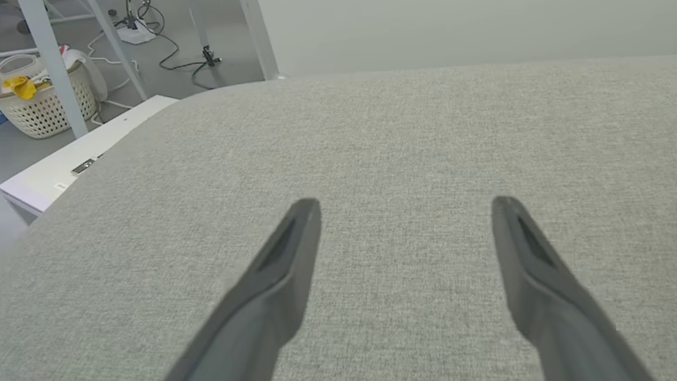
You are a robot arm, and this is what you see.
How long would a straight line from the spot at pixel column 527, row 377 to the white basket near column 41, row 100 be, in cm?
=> approx 132.8 cm
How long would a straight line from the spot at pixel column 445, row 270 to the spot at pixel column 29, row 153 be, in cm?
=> approx 137.2 cm
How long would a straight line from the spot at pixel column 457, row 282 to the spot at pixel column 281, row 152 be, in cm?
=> approx 16.0 cm
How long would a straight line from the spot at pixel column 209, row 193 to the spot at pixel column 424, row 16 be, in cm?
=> approx 36.6 cm
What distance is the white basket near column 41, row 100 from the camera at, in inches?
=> The depth is 45.5 in.
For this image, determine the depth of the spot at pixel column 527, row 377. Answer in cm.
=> Around 15.4 cm.
